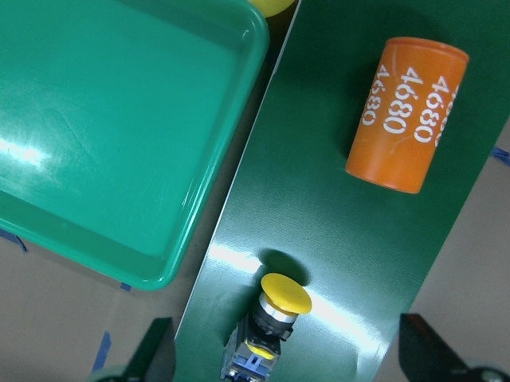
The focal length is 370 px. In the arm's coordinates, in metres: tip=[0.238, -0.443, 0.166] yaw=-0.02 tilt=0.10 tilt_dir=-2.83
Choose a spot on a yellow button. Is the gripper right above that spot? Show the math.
Yellow button: pixel (285, 294)
Where the gripper would land: (287, 250)
Offset right in the picture ≈ -0.001 m
Offset up in the picture ≈ -0.025 m
Picture right, in the arm's axes = (cos(yaw), sin(yaw)) = (cos(-0.02), sin(-0.02)) = (1.000, -0.020)
Picture up, in the arm's axes = (-sin(yaw), cos(yaw)) = (0.020, 1.000)
Move = offset right × picture right + offset up × picture up = -0.001 × (1.000, -0.020) + (-0.025) × (0.020, 1.000) = (-0.002, -0.025) m
New position = tip + move = (0.238, -0.443) + (-0.002, -0.025) = (0.236, -0.468) m
Length of the move = √((-0.002)² + (-0.025)²) = 0.025 m
Lined up (within 0.02 m)? 0.025 ≥ 0.02, so no
